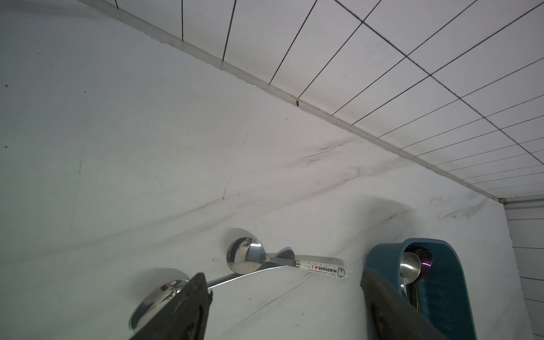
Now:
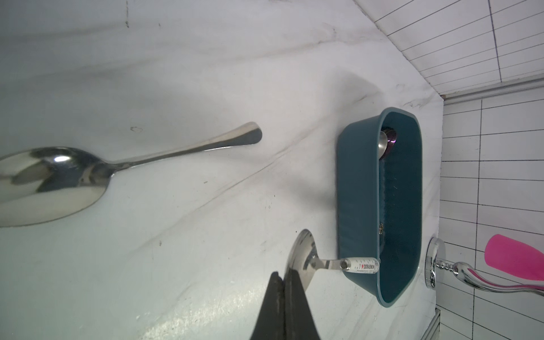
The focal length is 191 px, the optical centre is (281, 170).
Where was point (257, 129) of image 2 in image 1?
[291, 253]
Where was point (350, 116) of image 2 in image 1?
[379, 235]
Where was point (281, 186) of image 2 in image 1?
[310, 304]
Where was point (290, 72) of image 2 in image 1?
[320, 207]
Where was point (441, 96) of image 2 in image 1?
[499, 200]
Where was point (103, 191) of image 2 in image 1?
hidden
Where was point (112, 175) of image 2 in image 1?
hidden
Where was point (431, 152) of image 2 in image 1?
[498, 266]
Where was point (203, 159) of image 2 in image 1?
[251, 280]
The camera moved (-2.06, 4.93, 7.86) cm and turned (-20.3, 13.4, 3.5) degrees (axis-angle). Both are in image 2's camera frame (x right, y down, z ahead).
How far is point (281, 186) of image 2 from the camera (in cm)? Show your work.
Match in image 1: (310, 304)
Lens distortion: small, but non-square pixels can throw off triangulation
Estimated depth ≈ 21.3 cm
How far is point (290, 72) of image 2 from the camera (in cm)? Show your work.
Match in image 1: (320, 207)
Lens distortion: small, but non-square pixels can throw off triangulation
Estimated depth ≈ 21.7 cm
